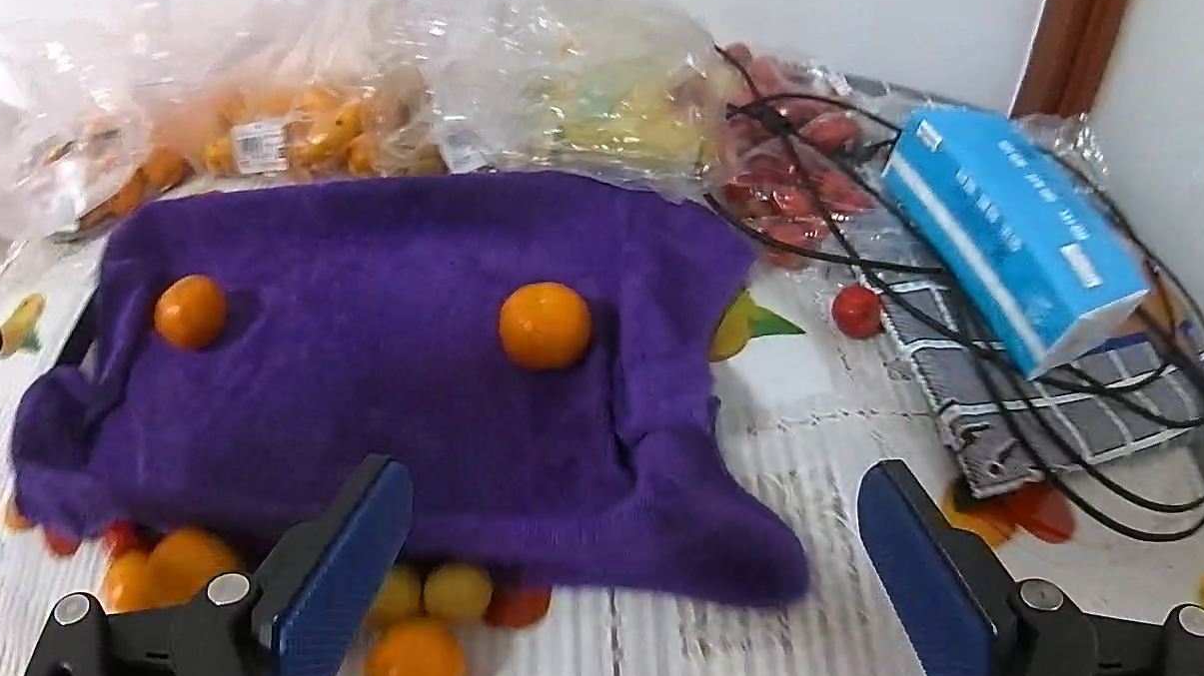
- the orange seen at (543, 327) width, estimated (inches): 1.6
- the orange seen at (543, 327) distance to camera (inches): 10.4
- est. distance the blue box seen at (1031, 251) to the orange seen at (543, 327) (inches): 9.2
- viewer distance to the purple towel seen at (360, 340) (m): 0.288
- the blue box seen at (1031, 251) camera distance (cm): 25.3
